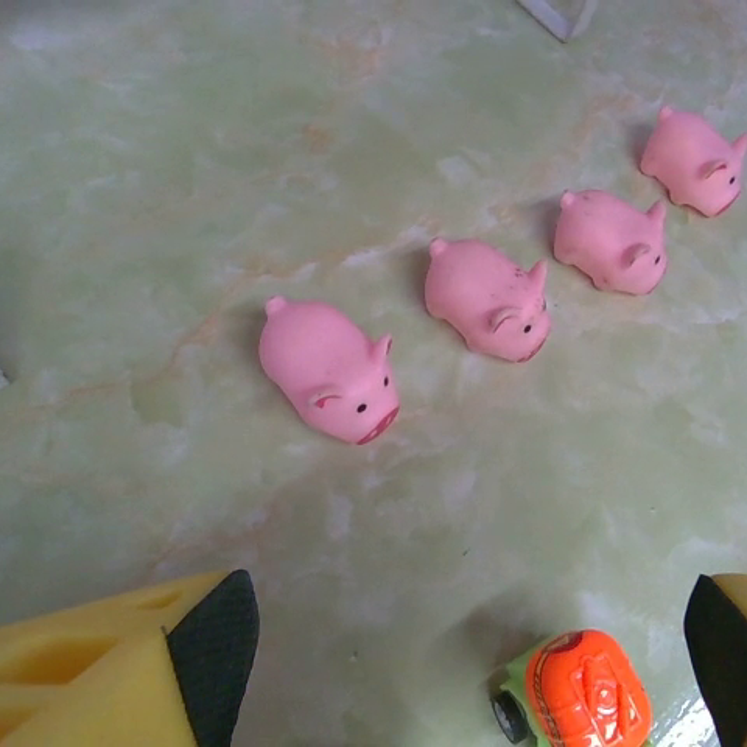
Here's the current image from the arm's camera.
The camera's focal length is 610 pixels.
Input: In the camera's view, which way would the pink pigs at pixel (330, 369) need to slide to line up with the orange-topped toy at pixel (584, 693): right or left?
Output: Right.
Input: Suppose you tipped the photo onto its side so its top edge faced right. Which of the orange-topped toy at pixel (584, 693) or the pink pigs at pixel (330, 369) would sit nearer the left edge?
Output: The orange-topped toy.
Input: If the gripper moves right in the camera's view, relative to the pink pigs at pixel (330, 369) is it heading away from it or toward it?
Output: Away from it.
